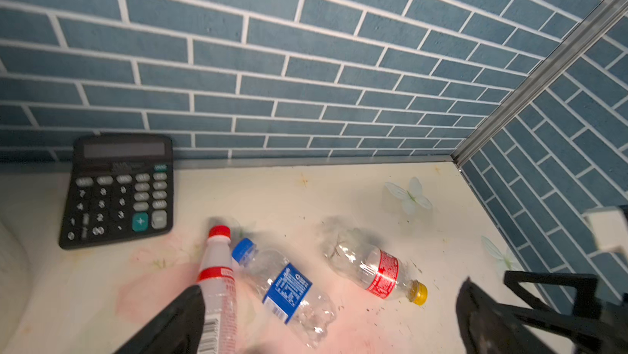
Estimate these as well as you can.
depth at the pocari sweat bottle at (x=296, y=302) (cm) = 32.1
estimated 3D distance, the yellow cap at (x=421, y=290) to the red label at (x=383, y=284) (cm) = 7.2
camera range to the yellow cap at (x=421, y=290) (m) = 0.404
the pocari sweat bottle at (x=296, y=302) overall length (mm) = 158
